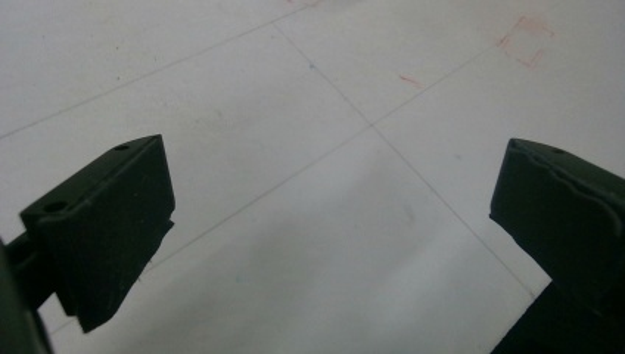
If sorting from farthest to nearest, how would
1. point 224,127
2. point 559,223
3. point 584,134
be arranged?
point 584,134, point 224,127, point 559,223

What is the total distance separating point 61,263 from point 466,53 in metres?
0.222

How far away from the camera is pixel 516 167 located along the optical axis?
7.2 centimetres

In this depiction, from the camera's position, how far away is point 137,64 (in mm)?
172

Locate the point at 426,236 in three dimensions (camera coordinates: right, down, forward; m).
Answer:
(0.052, 0.027, 0.144)

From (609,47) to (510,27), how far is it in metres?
0.068

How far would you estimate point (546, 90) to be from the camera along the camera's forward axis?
0.192 metres

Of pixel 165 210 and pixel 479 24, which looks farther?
pixel 479 24

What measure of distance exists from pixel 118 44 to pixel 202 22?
0.048 meters

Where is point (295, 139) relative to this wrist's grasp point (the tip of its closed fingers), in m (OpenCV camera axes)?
(-0.013, -0.014, 0.052)

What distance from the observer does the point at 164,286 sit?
0.125 m

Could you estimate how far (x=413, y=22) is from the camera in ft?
0.682

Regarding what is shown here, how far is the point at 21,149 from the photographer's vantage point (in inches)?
5.69

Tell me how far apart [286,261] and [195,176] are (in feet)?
0.188

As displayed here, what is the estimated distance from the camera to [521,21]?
0.720ft

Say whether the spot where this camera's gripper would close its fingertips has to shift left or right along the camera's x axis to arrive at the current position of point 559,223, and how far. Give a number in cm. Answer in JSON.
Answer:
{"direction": "right", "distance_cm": 4.6}

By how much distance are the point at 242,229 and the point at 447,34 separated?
0.583 ft

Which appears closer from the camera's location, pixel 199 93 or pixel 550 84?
pixel 199 93

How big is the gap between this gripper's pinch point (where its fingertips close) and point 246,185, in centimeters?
5.3

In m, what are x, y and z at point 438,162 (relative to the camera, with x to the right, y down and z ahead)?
(0.064, -0.007, 0.162)

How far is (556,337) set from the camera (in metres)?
0.130

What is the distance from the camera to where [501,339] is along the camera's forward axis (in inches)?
5.04

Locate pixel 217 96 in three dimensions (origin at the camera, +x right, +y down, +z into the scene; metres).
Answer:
(-0.050, -0.042, 0.168)

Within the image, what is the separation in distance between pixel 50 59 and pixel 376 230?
7.48 inches

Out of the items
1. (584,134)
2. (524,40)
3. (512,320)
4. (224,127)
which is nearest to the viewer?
(512,320)

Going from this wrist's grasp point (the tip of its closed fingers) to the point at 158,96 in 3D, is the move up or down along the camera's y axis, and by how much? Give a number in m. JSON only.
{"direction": "up", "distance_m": 0.037}
